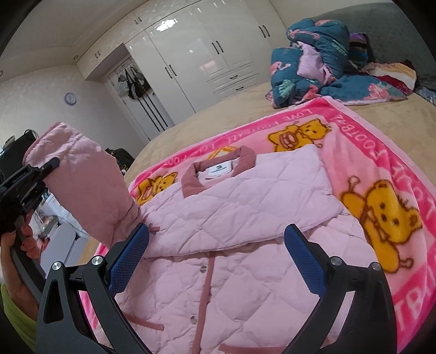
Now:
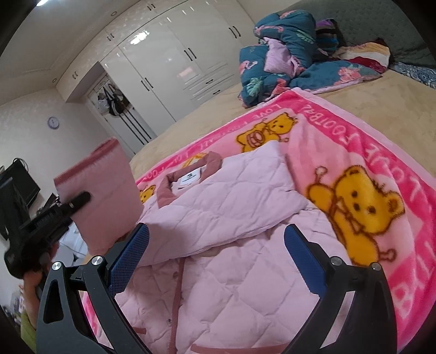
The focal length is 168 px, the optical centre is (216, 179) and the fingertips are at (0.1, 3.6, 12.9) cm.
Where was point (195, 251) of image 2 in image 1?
[230, 245]
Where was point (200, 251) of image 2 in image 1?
[237, 246]
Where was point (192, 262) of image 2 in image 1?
[225, 257]
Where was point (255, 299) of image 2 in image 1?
[295, 298]
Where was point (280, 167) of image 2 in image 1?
[321, 171]
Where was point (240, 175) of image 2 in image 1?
[281, 174]
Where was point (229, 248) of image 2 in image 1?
[268, 245]
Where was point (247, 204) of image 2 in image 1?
[291, 203]
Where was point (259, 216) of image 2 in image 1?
[301, 216]
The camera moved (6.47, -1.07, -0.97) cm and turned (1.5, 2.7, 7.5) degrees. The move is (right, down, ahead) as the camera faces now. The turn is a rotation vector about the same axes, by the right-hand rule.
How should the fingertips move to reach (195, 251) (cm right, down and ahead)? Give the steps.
Match in image 1: (230, 245)
Lens distortion: too large to triangulate
Depth by eye ≈ 27.0 cm
Right of the camera ≈ -3.8 cm
Down from the camera ≈ 12.5 cm
Offset = (right, down, depth) − fingertips = (-3.8, 12.5, 27.0) − (0.1, 3.6, 12.9) = (-3.9, 8.9, 14.1) cm
Between the fingers? no
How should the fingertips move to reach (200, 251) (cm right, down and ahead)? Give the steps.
Match in image 1: (237, 246)
Lens distortion: too large to triangulate
Depth by eye ≈ 26.8 cm
Right of the camera ≈ -2.8 cm
Down from the camera ≈ 12.4 cm
Offset = (right, down, depth) − fingertips = (-2.8, 12.4, 26.8) − (0.1, 3.6, 12.9) = (-2.9, 8.8, 13.9) cm
Between the fingers? no
